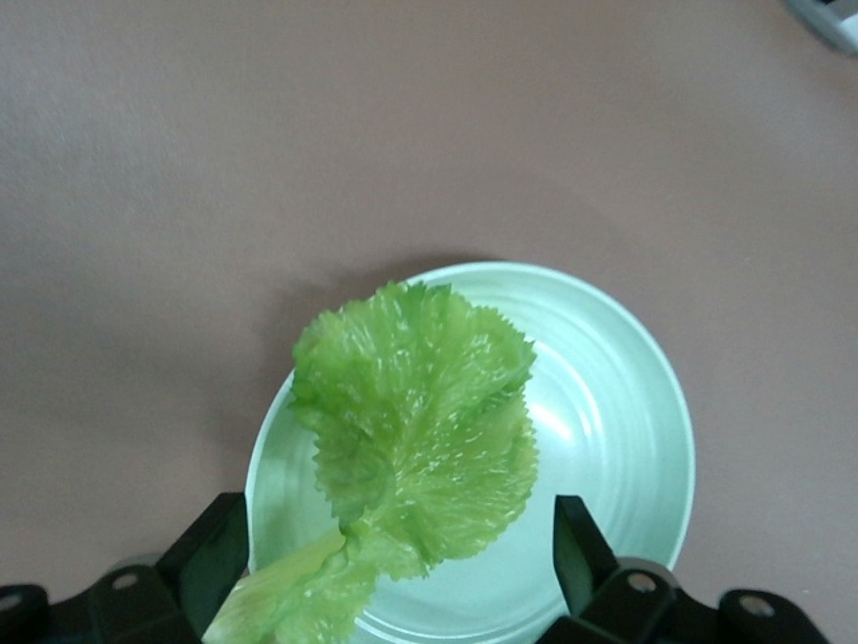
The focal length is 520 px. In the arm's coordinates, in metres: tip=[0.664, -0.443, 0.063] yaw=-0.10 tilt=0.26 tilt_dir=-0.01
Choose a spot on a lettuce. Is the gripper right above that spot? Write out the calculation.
Lettuce: pixel (414, 416)
Going straight down, the gripper lands at: (386, 493)
Offset right in the image ≈ 0.012 m
Offset up in the image ≈ 0.026 m
Image right, in the arm's axes = (cos(yaw), sin(yaw)) = (cos(-0.10), sin(-0.10)) = (0.995, -0.100)
Image up, in the arm's axes = (-sin(yaw), cos(yaw)) = (0.100, 0.995)
Move = offset right × image right + offset up × image up = 0.012 × (0.995, -0.100) + 0.026 × (0.100, 0.995) = (0.015, 0.025) m
Goal = tip + move = (0.664, -0.443) + (0.015, 0.025) = (0.679, -0.418) m
Length of the move = √(0.015² + 0.025²) = 0.029 m
Lined up (within 0.02 m)? 0.029 ≥ 0.02, so no
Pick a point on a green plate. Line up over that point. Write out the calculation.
Green plate: pixel (618, 416)
Going straight down, the gripper lands at: (386, 493)
Offset right in the image ≈ 0.114 m
Offset up in the image ≈ 0.013 m
Image right, in the arm's axes = (cos(yaw), sin(yaw)) = (cos(-0.10), sin(-0.10)) = (0.995, -0.100)
Image up, in the arm's axes = (-sin(yaw), cos(yaw)) = (0.100, 0.995)
Move = offset right × image right + offset up × image up = 0.114 × (0.995, -0.100) + 0.013 × (0.100, 0.995) = (0.115, 0.002) m
Goal = tip + move = (0.664, -0.443) + (0.115, 0.002) = (0.779, -0.441) m
Length of the move = √(0.115² + 0.002²) = 0.115 m
Lined up already (within 0.02 m)? 0.115 ≥ 0.02, so no
